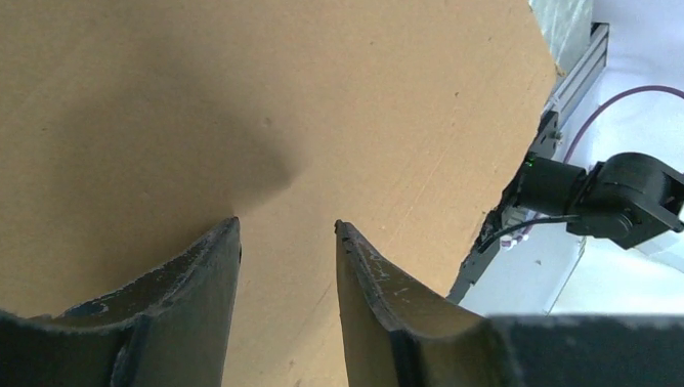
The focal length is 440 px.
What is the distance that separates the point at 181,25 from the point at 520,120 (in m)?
0.225

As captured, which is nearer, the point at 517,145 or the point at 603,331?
the point at 603,331

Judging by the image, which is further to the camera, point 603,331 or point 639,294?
point 639,294

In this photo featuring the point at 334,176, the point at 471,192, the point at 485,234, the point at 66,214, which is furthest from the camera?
the point at 485,234

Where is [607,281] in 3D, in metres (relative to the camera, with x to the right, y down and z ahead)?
(0.532, 0.175, 0.938)

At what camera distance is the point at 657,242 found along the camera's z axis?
44.6cm

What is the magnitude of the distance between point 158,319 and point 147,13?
8.4 centimetres

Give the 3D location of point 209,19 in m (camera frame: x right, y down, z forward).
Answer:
(-0.039, -0.050, 0.124)

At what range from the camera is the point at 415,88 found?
20.1 centimetres

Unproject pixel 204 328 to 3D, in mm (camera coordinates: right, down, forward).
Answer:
(-30, 29, 93)

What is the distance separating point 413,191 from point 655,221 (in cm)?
33.1

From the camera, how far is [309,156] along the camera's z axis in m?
0.167

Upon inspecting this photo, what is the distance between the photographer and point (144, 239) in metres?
0.128

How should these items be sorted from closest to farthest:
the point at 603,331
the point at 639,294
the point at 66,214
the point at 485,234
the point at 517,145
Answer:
the point at 603,331 < the point at 66,214 < the point at 517,145 < the point at 485,234 < the point at 639,294

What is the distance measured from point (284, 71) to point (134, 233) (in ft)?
0.233

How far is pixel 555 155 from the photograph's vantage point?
0.646 m

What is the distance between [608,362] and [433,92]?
0.190 m

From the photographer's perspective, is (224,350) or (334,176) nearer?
(224,350)

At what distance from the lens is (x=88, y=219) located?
0.375 feet

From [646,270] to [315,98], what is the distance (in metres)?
0.989

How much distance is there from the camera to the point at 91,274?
0.119m

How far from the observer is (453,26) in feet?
0.684

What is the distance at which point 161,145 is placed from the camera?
12.4 cm
